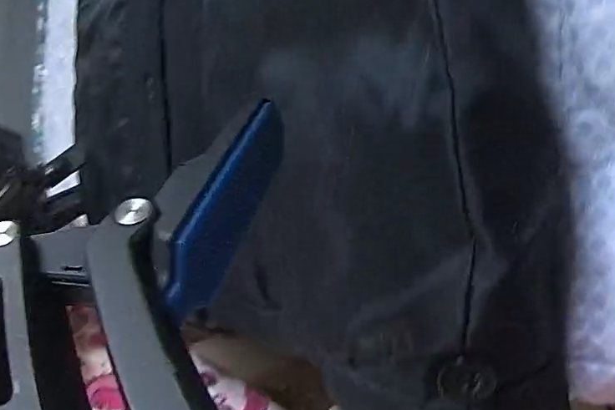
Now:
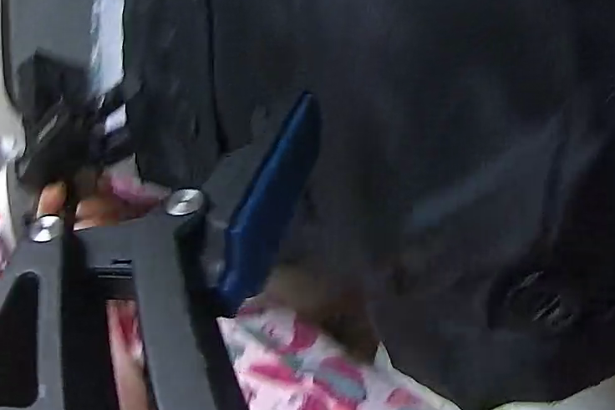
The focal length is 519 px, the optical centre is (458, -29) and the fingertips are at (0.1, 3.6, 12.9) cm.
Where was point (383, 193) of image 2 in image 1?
[335, 293]
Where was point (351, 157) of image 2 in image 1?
[307, 259]
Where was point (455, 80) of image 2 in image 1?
[393, 211]
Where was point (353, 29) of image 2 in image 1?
[306, 157]
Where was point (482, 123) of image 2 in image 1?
[414, 247]
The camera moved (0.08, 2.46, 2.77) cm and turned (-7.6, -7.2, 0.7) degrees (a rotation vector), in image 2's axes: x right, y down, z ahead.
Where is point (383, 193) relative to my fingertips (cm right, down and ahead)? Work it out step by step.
Match in image 1: (335, 293)
Lens distortion: too large to triangulate
Depth by eye ≈ 13.7 cm
Right of the camera ≈ -2.2 cm
Down from the camera ≈ 6.3 cm
Offset = (right, down, depth) - fingertips = (-2.2, 6.3, 13.7) - (0.1, 3.6, 12.9) = (-2.3, 2.7, 0.8) cm
Between the fingers? no
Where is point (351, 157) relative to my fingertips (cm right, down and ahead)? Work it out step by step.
Match in image 1: (307, 259)
Lens distortion: too large to triangulate
Depth by eye ≈ 14.9 cm
Right of the camera ≈ -3.3 cm
Down from the camera ≈ 5.7 cm
Offset = (right, down, depth) - fingertips = (-3.3, 5.7, 14.9) - (0.1, 3.6, 12.9) = (-3.4, 2.1, 2.0) cm
Between the fingers? no
